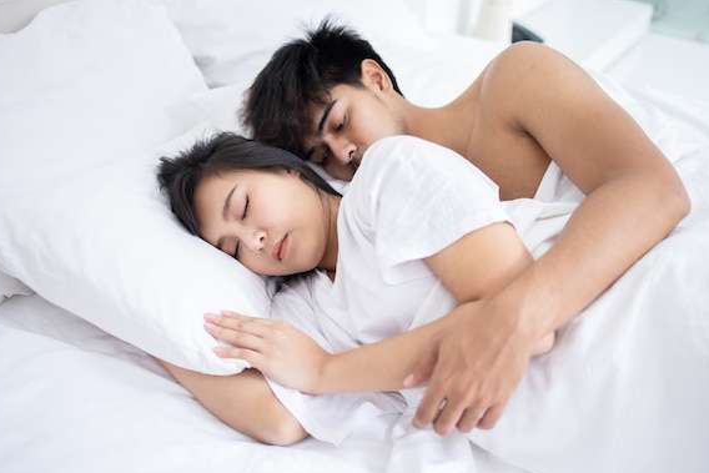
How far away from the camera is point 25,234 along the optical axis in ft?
3.37

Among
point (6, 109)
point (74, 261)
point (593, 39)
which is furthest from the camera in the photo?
point (593, 39)

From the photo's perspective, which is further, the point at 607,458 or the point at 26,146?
the point at 26,146

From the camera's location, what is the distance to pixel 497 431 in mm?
876

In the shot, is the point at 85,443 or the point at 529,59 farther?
the point at 529,59

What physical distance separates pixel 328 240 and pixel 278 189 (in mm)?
143

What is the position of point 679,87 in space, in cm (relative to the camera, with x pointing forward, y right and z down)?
(252, 128, -59)

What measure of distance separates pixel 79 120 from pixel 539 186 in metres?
0.89

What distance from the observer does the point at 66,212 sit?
1028mm

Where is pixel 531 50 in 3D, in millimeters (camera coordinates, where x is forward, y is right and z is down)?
(1158, 320, -337)

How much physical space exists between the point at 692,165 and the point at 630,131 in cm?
24

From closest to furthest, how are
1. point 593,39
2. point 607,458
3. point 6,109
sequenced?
point 607,458 < point 6,109 < point 593,39

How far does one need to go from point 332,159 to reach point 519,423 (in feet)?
2.37

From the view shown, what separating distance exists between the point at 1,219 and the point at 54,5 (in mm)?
625

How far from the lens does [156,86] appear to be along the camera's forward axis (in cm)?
141

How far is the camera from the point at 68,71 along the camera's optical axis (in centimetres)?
128

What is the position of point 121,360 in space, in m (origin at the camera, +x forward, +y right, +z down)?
(1.07, -0.39, 0.21)

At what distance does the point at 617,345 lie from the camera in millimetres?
815

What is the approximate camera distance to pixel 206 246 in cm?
110

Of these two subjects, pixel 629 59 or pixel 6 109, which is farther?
pixel 629 59

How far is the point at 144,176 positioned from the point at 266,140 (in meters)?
0.27

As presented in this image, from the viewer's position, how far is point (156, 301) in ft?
3.15

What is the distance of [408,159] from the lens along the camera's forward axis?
95cm
